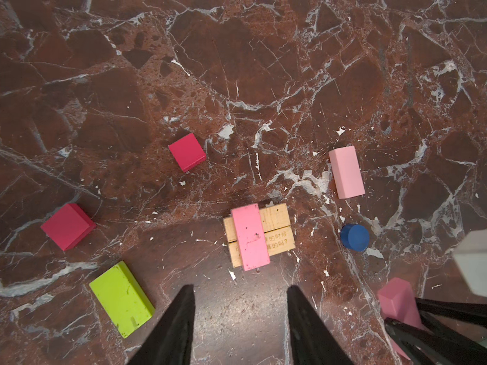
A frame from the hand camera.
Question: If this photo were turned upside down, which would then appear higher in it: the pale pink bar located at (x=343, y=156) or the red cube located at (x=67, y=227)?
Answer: the red cube

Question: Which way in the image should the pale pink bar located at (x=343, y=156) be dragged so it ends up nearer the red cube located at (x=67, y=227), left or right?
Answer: left

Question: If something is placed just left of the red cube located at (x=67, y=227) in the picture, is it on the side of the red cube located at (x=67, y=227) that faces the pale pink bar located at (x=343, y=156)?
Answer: no

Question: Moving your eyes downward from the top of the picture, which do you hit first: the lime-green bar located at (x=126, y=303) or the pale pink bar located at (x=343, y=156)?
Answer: the pale pink bar

